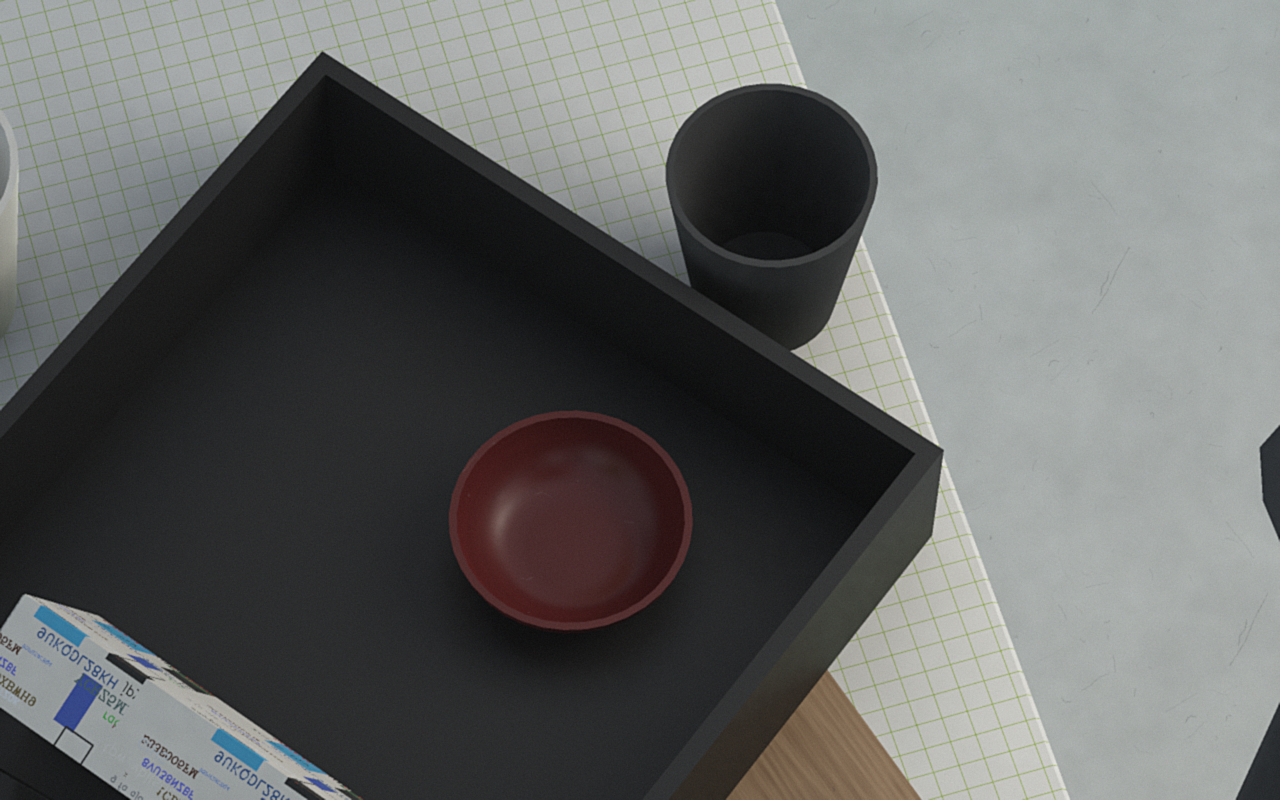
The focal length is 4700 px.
point (879, 208) distance from point (271, 103) (feet):
3
the cup at (771, 204) to point (8, 43) straight line (feet):
1
measured depth of the bowl at (570, 521) (feet):
6
the cup at (771, 204) depth value (feet):
6
range to point (879, 208) (feet):
9
sensor-to-point (590, 749) distance (feet):
6
point (488, 754) depth from viewpoint (feet):
6
